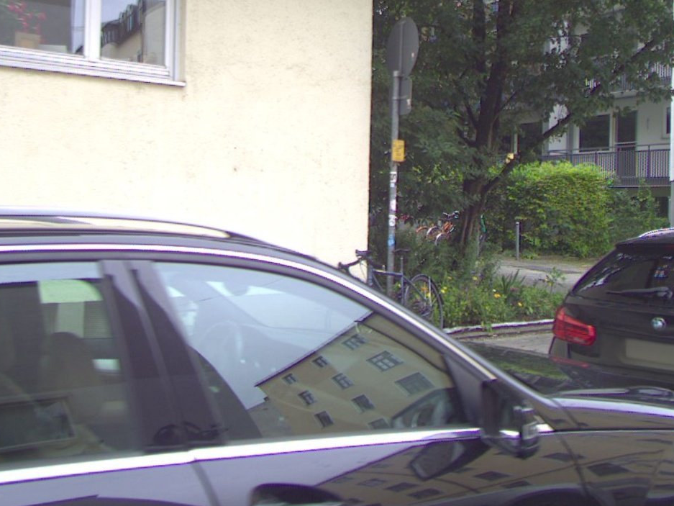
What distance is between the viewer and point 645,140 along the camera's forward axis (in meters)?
23.8

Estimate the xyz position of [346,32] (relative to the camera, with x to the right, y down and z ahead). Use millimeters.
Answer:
(90, -2032, 6757)

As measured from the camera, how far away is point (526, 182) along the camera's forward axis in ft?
63.7

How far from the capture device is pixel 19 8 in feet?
16.7

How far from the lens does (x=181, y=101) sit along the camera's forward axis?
5729mm

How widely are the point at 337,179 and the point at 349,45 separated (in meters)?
1.25

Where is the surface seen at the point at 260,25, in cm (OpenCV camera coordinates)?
(-67, -194, 616)

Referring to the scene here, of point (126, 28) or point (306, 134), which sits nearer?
point (306, 134)

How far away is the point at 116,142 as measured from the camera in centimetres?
538

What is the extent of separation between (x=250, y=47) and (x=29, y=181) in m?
2.26

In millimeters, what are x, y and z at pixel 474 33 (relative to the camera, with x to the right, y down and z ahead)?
(1929, -3005, 10308)

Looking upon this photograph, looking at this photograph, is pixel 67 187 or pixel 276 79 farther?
pixel 276 79

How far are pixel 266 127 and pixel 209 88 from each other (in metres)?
0.65

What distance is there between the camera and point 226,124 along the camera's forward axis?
19.7 feet

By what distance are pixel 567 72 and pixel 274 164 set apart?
4559mm

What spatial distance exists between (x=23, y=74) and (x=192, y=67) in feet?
4.62

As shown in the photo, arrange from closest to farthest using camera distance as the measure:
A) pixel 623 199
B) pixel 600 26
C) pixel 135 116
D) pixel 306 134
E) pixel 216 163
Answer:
pixel 135 116 < pixel 216 163 < pixel 306 134 < pixel 600 26 < pixel 623 199

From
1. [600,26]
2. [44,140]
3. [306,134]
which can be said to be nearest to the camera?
[44,140]

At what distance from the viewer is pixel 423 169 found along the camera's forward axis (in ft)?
30.8

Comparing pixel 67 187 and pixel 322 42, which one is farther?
pixel 322 42

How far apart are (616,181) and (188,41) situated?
21.5 metres

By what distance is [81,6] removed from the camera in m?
5.23

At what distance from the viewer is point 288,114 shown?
6.44 meters
